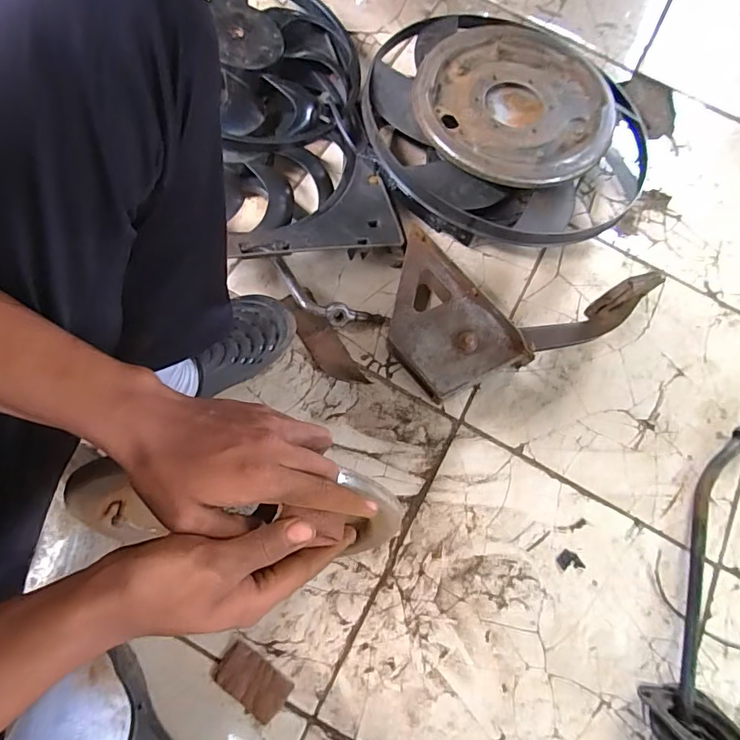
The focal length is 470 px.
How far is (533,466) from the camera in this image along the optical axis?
0.654 m

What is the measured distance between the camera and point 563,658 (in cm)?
58.2

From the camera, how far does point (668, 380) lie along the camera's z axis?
2.281 ft

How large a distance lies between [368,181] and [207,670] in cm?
68.3

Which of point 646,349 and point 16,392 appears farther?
point 646,349

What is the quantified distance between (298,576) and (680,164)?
90.5 centimetres

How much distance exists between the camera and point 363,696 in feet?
1.819

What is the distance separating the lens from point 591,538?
24.68 inches

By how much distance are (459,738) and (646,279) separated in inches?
23.70

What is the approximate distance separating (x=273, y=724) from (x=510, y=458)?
43.1cm

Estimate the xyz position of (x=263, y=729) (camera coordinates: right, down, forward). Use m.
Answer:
(-0.121, 0.408, 0.538)

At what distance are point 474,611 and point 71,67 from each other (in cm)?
64.7

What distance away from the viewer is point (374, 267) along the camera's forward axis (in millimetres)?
723

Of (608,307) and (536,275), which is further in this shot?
(536,275)

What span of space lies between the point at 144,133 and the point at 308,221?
0.387 meters

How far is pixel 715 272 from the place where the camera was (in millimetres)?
746

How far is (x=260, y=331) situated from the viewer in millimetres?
627

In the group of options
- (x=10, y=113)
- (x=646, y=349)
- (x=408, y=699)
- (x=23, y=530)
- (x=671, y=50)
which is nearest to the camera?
(x=10, y=113)

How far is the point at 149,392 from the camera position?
1.024ft

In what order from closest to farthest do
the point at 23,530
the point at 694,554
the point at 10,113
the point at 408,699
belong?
the point at 10,113 → the point at 23,530 → the point at 408,699 → the point at 694,554

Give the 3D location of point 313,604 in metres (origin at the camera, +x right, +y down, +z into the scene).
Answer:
(-0.069, 0.288, 0.581)

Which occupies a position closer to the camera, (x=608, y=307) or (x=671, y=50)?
(x=608, y=307)

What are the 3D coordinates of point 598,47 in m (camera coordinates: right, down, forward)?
(0.418, -0.590, 0.866)
